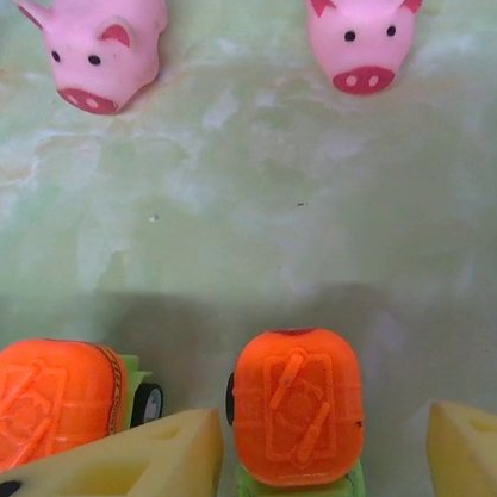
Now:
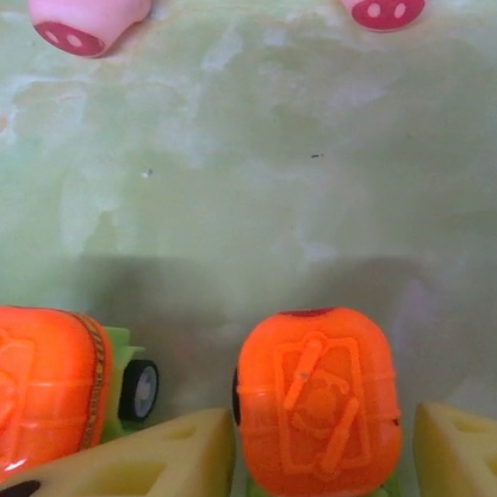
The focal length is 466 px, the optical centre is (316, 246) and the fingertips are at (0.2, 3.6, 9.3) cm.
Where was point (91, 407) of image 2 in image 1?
[110, 424]
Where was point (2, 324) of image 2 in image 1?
[39, 355]
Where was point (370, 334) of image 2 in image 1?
[342, 351]
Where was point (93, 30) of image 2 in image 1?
[109, 94]
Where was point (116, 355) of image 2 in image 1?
[129, 380]
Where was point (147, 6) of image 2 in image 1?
[155, 71]
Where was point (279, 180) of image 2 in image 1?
[269, 225]
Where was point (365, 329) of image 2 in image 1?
[338, 347]
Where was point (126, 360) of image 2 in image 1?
[137, 383]
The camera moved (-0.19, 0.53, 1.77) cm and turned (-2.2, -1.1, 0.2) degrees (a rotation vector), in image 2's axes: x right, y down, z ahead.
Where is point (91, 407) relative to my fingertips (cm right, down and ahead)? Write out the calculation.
Same point in image 1: (110, 424)
Lens distortion: small
Corrected for the turn = (110, 424) rotated by (2.2, 1.1, -0.2) degrees = (124, 403)
Parallax in x = 124 - 91 = 33 px
Pixels from centre = 124 - 316 = -192 px
Depth = (focal length * move right - pixels from centre * move ahead) / parallax = (466 * (-0.19) - (-192) * 1.77) / 33 = (-88.54 - (-339.84)) / 33 = 251.3 / 33 = 7.6 cm
Right of the camera = (x - centre x) * depth / focal length = (91 - 316) * 7.6 / 466 = -3.7 cm
Down from the camera = (y - centre y) * depth / focal length = (407 - 246) * 7.6 / 466 = 2.6 cm
Offset = (right, down, depth) - fingertips = (-3.7, 2.6, 7.6) - (0.2, 3.6, 9.3) = (-3.9, -1.0, -1.7) cm
Between the fingers? maybe
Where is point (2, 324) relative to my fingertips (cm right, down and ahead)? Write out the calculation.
Same point in image 1: (39, 355)
Lens distortion: small
Corrected for the turn = (39, 355) rotated by (2.2, 1.1, -0.2) degrees = (54, 336)
Parallax in x = 54 - 2 = 52 px
Pixels from centre = 54 - 316 = -262 px
Depth = (focal length * move right - pixels from centre * move ahead) / parallax = (466 * (-0.19) - (-262) * 1.77) / 52 = (-88.54 - (-463.74)) / 52 = 375.2 / 52 = 7.2 cm
Right of the camera = (x - centre x) * depth / focal length = (2 - 316) * 7.2 / 466 = -4.9 cm
Down from the camera = (y - centre y) * depth / focal length = (324 - 246) * 7.2 / 466 = 1.2 cm
Offset = (right, down, depth) - fingertips = (-4.9, 1.2, 7.2) - (0.2, 3.6, 9.3) = (-5.1, -2.4, -2.1) cm
Between the fingers? no
